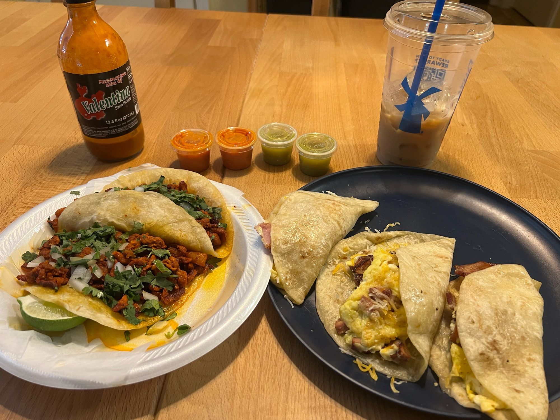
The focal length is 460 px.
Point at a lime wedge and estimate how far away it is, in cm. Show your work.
Position in the image: (47, 314)
Edge pixels: (19, 305), (78, 324)
Span in the image = sqrt((78 - 19)**2 + (324 - 305)**2) = 62 px
Real span ~ 4.3 cm
Distance = focal length * real span / span in the image = 460 * 4.3 / 62 = 31.9 cm
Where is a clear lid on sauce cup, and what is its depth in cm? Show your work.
Position in the image: (191, 141)
Edge pixels: (171, 143), (212, 139)
Span in the image = sqrt((212 - 171)**2 + (143 - 139)**2) = 41 px
Real span ~ 4.5 cm
Distance = focal length * real span / span in the image = 460 * 4.5 / 41 = 50.5 cm
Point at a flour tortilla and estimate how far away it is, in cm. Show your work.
Position in the image: (412, 289)
Edge pixels: (390, 231), (399, 378)
Span in the image = sqrt((399 - 390)**2 + (378 - 231)**2) = 147 px
Real span ~ 11.5 cm
Distance = focal length * real span / span in the image = 460 * 11.5 / 147 = 36.0 cm
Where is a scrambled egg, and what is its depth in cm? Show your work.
Position in the image: (375, 322)
Edge pixels: (370, 350), (382, 248)
Span in the image = sqrt((382 - 370)**2 + (350 - 248)**2) = 103 px
Real span ~ 7.7 cm
Distance = focal length * real span / span in the image = 460 * 7.7 / 103 = 34.4 cm
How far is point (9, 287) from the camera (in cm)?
33.7
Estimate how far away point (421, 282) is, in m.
0.349
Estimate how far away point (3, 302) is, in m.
0.324
